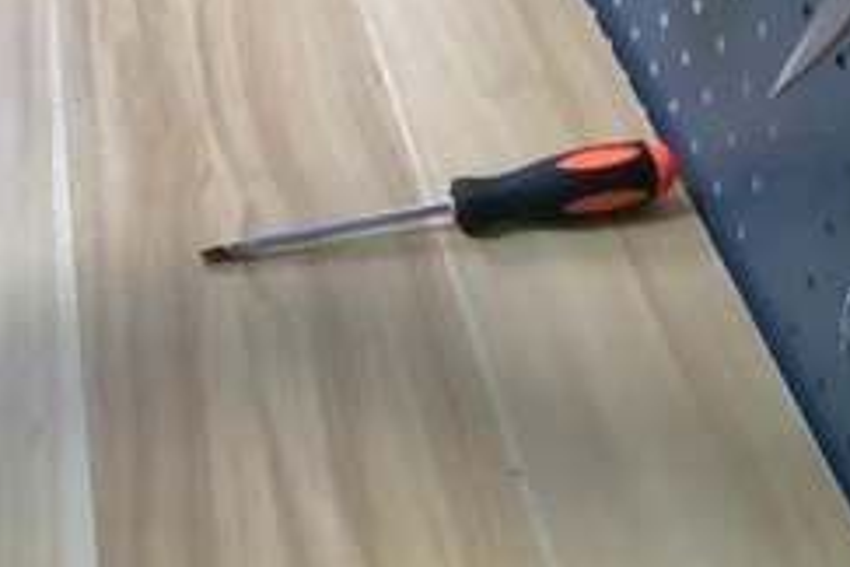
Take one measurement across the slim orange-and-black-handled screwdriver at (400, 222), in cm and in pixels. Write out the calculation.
Real size ≈ 17.7 cm
Edges: (209, 261), (675, 168)
Size in pixels = √((675 - 209)² + (261 - 168)²) = 475 px
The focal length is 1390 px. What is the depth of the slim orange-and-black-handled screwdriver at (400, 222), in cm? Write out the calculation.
Depth = focal length × real size / size in pixels = 1390 × 17.7 / 475 = 51.8 cm
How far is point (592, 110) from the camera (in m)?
0.56
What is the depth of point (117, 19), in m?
0.61
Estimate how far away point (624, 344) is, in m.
0.47
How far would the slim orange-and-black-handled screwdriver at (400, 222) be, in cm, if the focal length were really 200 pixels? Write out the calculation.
Depth = focal length × real size / size in pixels = 200 × 17.7 / 475 = 7.5 cm
